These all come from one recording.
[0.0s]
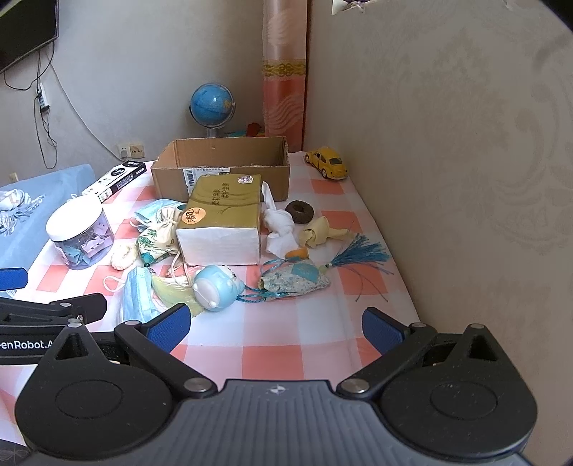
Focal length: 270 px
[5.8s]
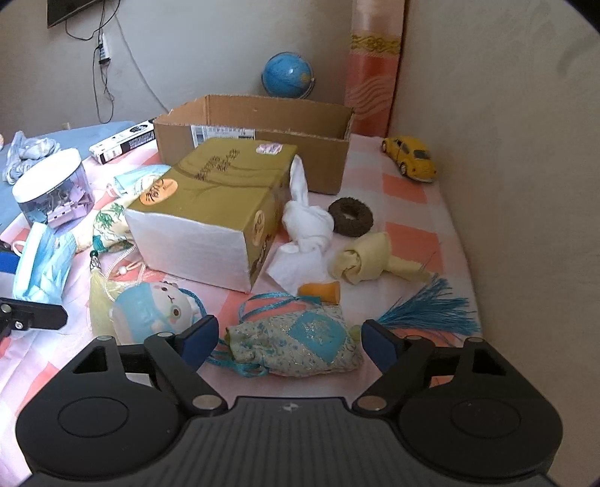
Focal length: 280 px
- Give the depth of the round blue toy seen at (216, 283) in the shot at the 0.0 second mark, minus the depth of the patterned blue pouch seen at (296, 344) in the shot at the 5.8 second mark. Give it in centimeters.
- 10.4 cm.
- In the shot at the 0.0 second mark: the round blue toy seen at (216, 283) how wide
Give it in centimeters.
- 4.6 cm.
